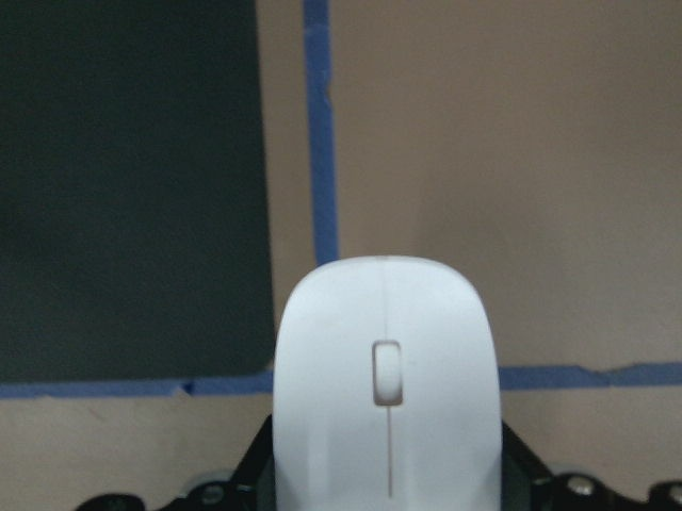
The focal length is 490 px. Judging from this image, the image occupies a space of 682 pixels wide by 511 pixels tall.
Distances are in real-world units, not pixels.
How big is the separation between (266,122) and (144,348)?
0.340ft

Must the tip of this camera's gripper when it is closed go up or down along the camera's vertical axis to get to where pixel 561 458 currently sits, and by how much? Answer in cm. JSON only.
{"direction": "down", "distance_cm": 2.8}

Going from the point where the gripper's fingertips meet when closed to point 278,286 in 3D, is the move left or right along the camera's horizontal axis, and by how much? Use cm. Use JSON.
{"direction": "left", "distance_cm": 3.9}

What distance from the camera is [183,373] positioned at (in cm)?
20.1

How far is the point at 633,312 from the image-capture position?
204 millimetres

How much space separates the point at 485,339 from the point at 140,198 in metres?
0.14

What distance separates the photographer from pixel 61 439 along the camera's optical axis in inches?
7.98

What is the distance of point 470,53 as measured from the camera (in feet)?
0.64

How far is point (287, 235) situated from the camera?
198mm

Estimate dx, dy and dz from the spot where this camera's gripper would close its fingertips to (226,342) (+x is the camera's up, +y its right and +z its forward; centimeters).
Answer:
(2.3, -6.0, 4.1)

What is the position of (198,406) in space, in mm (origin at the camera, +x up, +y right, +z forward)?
(-64, -61, 203)

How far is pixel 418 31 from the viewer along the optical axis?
0.630 feet

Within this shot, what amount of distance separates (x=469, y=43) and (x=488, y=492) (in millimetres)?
159

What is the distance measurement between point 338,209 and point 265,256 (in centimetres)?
3.5

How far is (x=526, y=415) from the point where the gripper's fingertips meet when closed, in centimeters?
8.0

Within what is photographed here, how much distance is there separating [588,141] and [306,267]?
0.12 metres

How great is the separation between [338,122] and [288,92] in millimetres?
23

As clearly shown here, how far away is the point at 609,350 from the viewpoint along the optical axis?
0.674ft

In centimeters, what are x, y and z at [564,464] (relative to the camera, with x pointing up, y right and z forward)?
(-9.0, 9.1, 20.7)

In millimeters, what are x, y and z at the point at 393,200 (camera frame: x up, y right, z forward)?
(21, 19, 198)

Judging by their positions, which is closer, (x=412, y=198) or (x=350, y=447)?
(x=350, y=447)

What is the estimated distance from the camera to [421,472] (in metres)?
0.13

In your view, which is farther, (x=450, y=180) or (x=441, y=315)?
(x=450, y=180)

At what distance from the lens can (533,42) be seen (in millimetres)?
194

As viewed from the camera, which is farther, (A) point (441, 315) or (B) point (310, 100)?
(B) point (310, 100)
